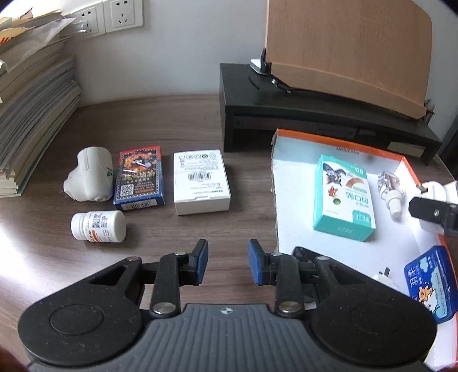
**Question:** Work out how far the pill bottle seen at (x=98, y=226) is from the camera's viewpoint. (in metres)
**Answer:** Estimated at 0.178 m.

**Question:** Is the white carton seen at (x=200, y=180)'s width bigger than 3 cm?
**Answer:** yep

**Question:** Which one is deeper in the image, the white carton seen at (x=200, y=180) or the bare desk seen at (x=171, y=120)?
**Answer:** I think the bare desk.

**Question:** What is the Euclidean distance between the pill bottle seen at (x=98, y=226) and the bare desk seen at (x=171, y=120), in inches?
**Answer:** Looks like 9.3 in.

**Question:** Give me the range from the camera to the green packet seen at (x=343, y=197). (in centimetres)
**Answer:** The depth is 21.3 cm.

